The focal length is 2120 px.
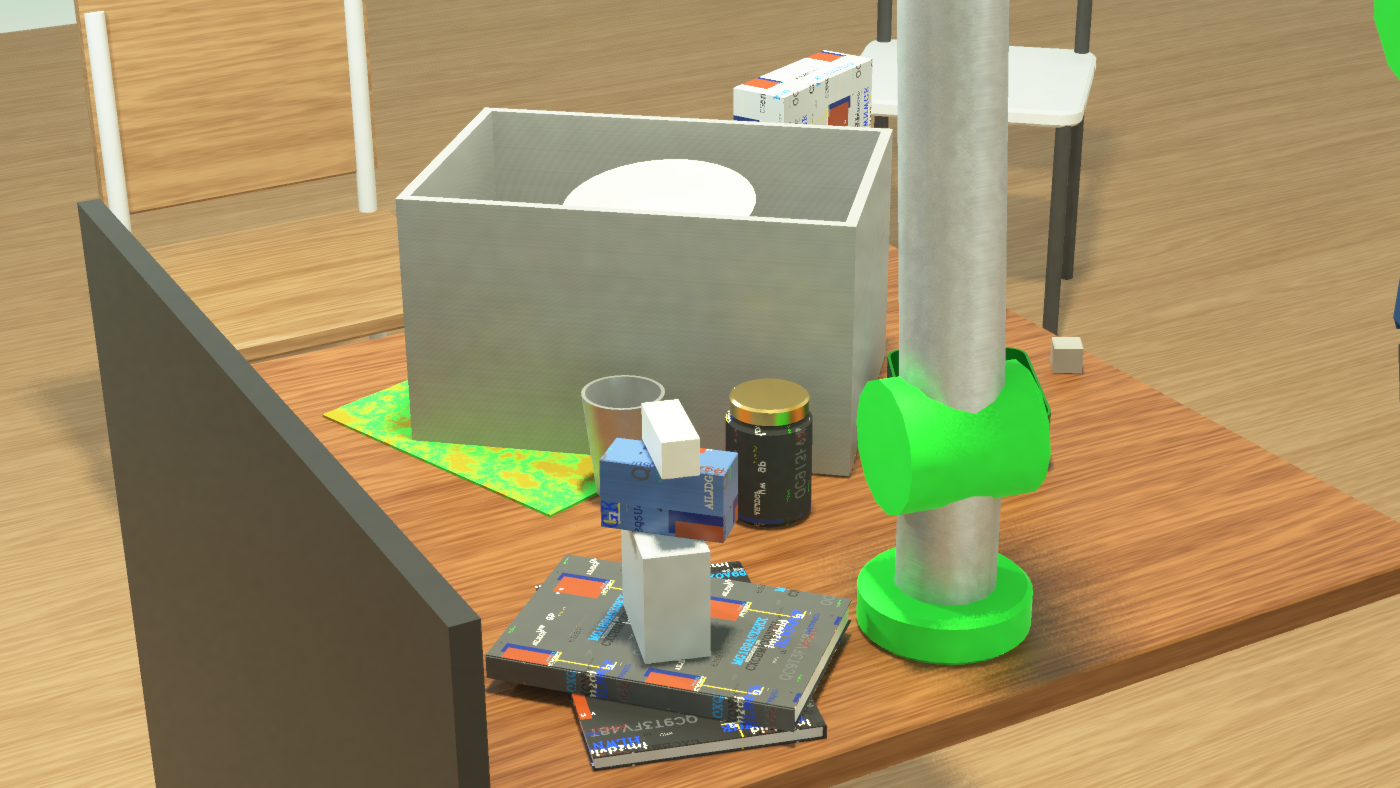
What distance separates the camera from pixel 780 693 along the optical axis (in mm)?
1415

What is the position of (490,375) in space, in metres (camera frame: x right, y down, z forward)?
(-0.177, -0.016, 1.792)

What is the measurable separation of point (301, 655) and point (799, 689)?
35.9 cm

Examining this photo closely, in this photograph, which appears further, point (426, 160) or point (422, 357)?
point (426, 160)

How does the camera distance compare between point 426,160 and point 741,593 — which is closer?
point 741,593

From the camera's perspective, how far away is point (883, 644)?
1514 mm

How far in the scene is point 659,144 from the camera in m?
1.945

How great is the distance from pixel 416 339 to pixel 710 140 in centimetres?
34.1

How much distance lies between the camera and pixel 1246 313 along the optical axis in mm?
4057

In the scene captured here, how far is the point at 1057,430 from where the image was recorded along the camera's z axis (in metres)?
1.849

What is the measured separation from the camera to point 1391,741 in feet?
8.987

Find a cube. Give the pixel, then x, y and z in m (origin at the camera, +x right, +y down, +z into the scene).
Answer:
(1066, 355), at (0.337, -0.035, 1.951)

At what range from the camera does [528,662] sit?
1453 mm

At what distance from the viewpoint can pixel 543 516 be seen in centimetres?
170.9

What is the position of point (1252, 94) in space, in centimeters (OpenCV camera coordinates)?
(139.9, -75.9, 537.8)

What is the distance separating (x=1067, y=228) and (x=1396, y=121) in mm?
1423

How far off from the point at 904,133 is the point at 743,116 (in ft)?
2.144

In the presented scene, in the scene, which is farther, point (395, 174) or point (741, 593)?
point (395, 174)
